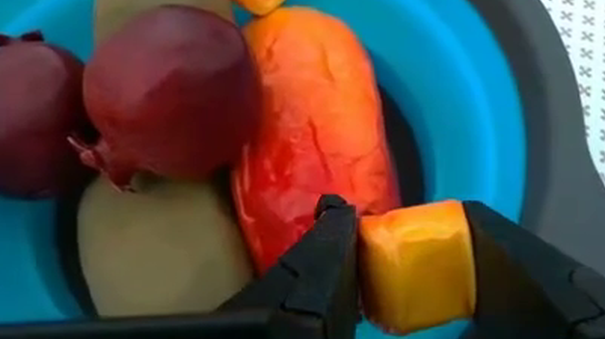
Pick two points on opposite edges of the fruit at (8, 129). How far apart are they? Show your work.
Real size ≈ 4.9 cm
Edge pixels: (1, 34), (14, 197)
Size in the image = √((14 − 1)² + (197 − 34)²) = 164 px
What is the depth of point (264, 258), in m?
0.137
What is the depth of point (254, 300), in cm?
6.4
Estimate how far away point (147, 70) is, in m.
0.121
